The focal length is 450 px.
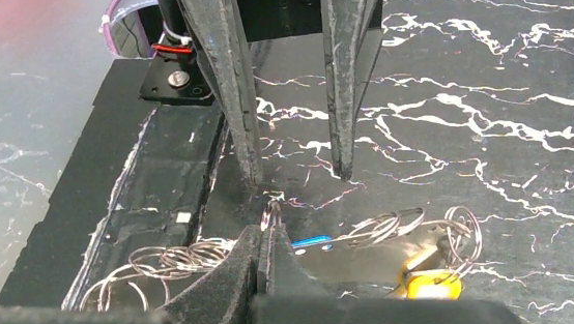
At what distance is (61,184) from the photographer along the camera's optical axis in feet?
1.182

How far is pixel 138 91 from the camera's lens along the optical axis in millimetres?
420

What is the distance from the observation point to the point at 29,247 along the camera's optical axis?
32.6cm

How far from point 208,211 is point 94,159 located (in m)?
0.114

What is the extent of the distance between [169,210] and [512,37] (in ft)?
1.157

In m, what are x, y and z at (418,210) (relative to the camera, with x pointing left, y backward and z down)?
(-0.095, -0.323, 0.035)

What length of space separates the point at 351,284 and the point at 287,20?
0.583ft

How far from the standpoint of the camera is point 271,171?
354 millimetres

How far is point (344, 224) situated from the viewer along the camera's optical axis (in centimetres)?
32.1

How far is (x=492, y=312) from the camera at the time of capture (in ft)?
0.109

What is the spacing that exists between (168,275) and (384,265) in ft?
0.488

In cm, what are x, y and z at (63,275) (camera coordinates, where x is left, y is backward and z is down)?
(15.7, -31.0, 8.0)

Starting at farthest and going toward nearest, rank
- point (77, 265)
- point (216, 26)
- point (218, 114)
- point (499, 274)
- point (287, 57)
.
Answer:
point (287, 57)
point (218, 114)
point (77, 265)
point (499, 274)
point (216, 26)

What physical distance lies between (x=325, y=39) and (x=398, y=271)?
20.0 cm

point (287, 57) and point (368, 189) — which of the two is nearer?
point (368, 189)

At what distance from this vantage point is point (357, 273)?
29.7 centimetres

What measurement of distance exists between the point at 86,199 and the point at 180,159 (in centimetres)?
7.9

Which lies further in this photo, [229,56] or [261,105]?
[261,105]

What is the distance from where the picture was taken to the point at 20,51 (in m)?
0.476

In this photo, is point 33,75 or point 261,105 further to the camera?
point 33,75

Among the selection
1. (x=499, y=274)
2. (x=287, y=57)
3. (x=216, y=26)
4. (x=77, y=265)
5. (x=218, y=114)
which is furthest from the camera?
(x=287, y=57)

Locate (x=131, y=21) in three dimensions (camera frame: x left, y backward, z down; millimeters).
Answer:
(169, -490, -152)

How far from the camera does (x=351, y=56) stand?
5.54 inches
